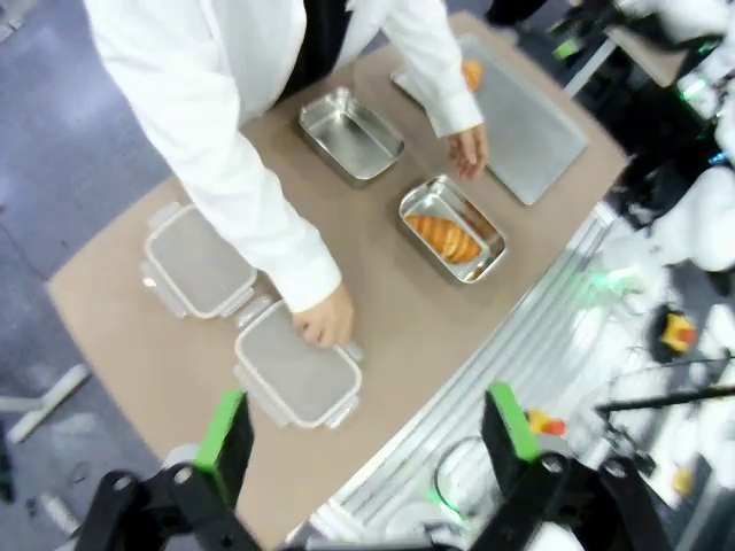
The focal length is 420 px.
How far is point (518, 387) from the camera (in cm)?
83.5
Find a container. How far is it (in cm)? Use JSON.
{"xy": [192, 269], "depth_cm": 64.8}
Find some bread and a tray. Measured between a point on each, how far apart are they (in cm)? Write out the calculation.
Bread: pixel (455, 246), depth ≈ 70.0 cm
Tray: pixel (356, 142), depth ≈ 76.8 cm
Difference across the image ≈ 26.7 cm
Depth difference = 76.8 − 70.0 = 6.8 cm
Distance = √(difference across the image² + depth difference²) = √(26.7² + 6.8²) = 27.6 cm
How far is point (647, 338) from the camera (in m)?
0.93
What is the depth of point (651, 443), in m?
0.83
